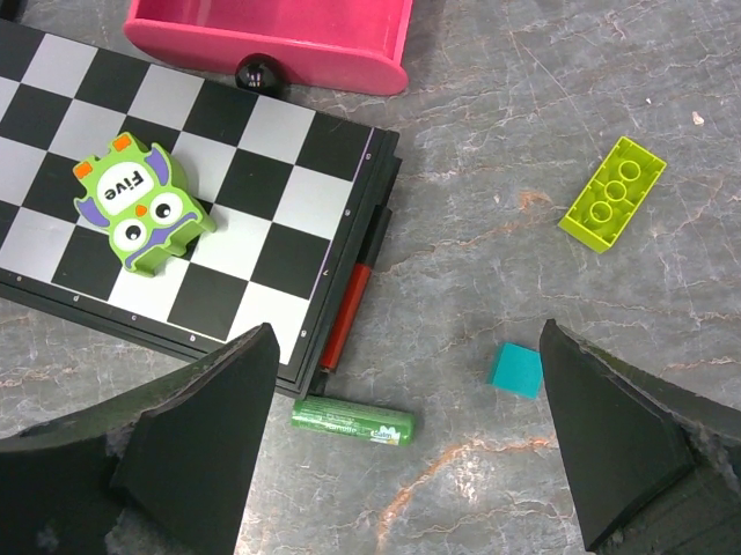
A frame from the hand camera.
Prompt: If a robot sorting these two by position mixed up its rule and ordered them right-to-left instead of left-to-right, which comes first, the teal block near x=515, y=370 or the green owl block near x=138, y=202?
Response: The teal block.

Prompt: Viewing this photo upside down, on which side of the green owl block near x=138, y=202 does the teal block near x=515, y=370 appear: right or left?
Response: Left.

